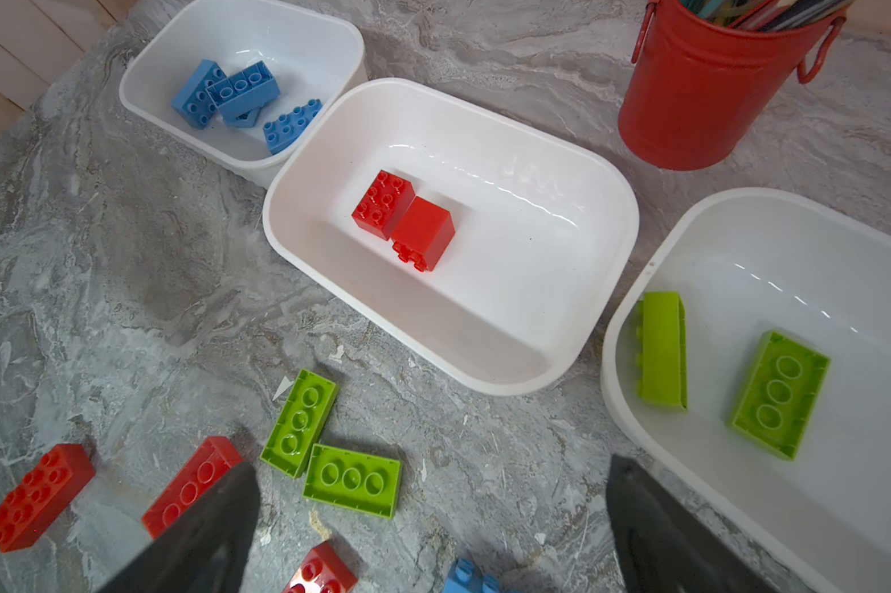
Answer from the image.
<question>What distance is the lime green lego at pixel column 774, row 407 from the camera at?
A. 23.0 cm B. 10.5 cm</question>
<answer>A</answer>
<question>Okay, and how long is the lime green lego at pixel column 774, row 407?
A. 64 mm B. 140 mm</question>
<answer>A</answer>
